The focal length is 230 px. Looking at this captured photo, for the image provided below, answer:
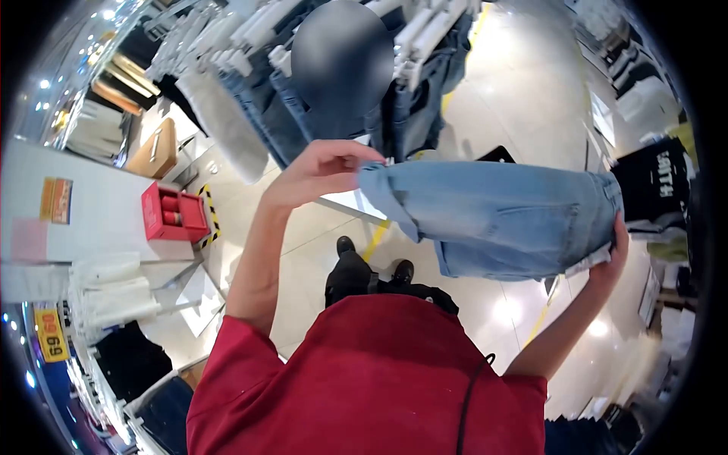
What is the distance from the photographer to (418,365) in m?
0.268

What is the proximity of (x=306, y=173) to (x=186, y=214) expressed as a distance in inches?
69.00

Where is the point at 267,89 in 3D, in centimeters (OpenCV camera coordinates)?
(-15.3, -26.2, 34.7)

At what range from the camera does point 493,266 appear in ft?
1.266

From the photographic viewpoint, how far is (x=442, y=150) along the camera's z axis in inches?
55.18

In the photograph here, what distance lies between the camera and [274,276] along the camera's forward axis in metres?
0.333

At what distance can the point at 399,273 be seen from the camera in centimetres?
137.4

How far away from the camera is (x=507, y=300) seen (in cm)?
129.2

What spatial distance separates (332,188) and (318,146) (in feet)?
0.168

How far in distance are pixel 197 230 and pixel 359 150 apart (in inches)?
72.71

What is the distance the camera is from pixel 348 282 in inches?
26.95

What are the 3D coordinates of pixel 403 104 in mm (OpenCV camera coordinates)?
(69, -167, 265)

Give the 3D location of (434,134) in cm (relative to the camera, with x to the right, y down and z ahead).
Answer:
(22.0, -26.1, 55.1)

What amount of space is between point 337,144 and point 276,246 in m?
0.164

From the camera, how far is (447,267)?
0.545 metres

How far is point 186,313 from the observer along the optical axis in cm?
169.2

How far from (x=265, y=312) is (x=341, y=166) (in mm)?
235
